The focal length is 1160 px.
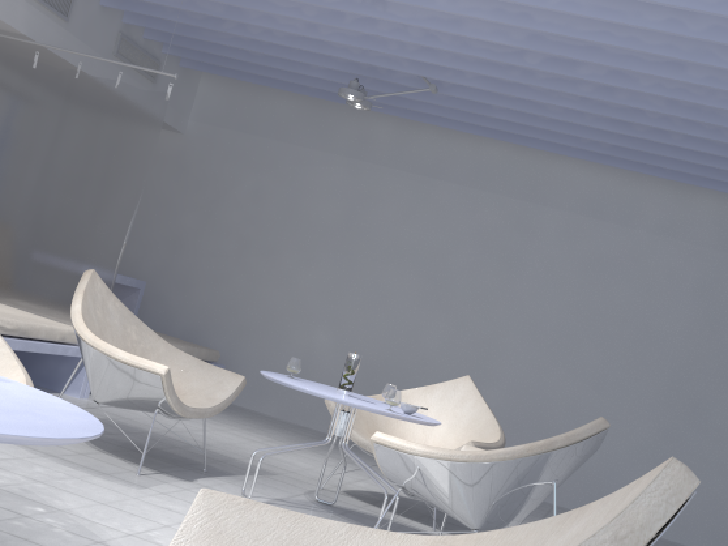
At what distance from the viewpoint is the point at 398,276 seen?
29.6 ft

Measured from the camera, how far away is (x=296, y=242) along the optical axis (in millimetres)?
9247

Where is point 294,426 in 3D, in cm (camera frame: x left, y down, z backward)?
(53, 117, -880)

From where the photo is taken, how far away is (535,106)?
7.41m

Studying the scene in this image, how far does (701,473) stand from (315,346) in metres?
3.04

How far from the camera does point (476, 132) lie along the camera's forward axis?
8.56m

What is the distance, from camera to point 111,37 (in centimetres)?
807

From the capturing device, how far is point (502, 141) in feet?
29.4

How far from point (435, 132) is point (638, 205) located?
1.65 m

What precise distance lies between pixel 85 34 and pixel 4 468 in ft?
14.3

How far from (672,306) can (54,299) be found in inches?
175

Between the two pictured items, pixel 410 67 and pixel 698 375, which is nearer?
pixel 410 67

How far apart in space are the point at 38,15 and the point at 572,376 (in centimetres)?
451

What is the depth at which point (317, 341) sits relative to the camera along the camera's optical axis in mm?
9110

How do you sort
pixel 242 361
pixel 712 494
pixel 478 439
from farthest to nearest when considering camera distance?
pixel 242 361
pixel 712 494
pixel 478 439

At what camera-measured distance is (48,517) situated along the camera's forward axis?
349 cm

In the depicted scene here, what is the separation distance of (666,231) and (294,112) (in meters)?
3.05

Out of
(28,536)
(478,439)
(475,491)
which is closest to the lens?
(28,536)

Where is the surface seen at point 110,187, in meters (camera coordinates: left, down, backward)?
(1.50, -0.50, -6.85)

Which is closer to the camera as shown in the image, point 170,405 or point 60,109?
point 170,405

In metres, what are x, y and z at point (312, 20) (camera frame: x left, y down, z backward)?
(0.30, -1.44, -6.70)

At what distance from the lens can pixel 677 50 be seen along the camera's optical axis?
5.51 meters

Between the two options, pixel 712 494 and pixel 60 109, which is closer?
pixel 60 109
